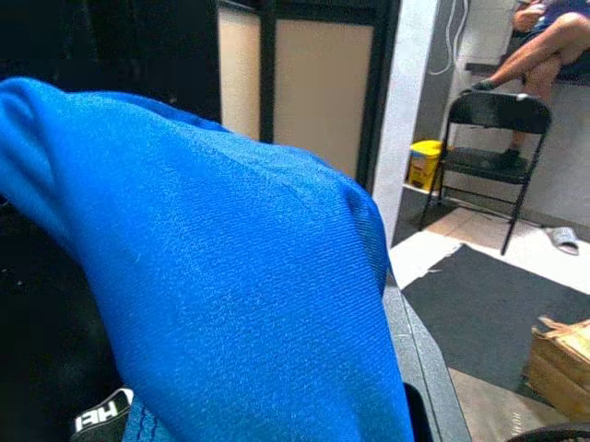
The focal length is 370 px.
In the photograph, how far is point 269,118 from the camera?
2.993ft

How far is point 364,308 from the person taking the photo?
64mm

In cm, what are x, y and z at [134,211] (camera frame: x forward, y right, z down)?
(6.3, -2.8, -0.1)

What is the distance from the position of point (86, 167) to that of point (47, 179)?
0.014 metres

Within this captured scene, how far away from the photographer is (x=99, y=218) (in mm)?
64

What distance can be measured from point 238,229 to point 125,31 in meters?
0.336

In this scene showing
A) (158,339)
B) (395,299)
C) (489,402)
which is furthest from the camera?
(489,402)

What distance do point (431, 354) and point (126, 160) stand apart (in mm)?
69

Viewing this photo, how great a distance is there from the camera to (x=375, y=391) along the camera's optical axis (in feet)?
0.199

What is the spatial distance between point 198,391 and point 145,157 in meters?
0.041

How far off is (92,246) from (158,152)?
2.0 centimetres

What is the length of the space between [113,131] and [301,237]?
0.039 meters

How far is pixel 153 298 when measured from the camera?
0.197ft

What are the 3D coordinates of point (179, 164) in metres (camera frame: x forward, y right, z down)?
(0.066, -0.021, -0.009)

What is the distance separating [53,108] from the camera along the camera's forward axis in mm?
76

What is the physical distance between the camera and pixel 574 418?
0.872m

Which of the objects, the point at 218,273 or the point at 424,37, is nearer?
the point at 218,273

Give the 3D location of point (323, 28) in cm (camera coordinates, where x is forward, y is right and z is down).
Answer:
(87.8, 6.2, -44.5)

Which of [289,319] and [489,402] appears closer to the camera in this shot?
[289,319]

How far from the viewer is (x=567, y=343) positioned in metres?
0.881

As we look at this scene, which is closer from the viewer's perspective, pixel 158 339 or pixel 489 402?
pixel 158 339

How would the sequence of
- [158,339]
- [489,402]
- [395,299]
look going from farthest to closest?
[489,402] > [395,299] > [158,339]

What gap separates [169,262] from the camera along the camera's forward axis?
0.199 ft
